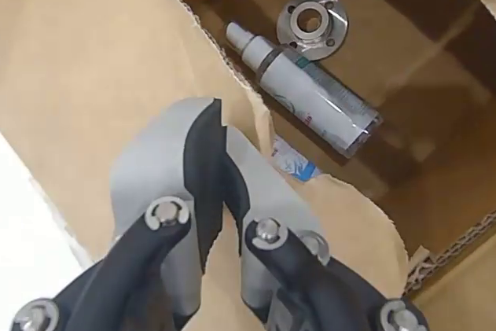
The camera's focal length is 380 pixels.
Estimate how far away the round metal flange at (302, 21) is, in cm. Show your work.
Physical span: about 5.6 cm
Opposite edges: (279, 14), (345, 36)
Span in pixels = sqrt((345 - 279)^2 + (36 - 14)^2) = 70 px
Depth = focal length * physical span / span in pixels = 380 * 5.6 / 70 = 30.4 cm
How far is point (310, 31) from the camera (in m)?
0.302
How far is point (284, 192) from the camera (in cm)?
10.3
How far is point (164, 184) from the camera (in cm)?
9.9
